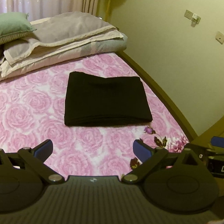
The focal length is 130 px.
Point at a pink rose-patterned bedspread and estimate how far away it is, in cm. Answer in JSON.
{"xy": [14, 117], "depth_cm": 43.9}
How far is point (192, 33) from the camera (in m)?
0.73
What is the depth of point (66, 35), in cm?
61.0
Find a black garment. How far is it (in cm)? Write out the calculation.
Location: (106, 100)
Endpoints: (65, 99), (146, 99)
Apparent size = 146 − 65 = 81 px
Real size ≈ 34.1 cm
Depth = focal length × real size ÷ apparent size = 130 × 34.1 ÷ 81 = 54.7 cm
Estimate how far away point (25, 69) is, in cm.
53.4
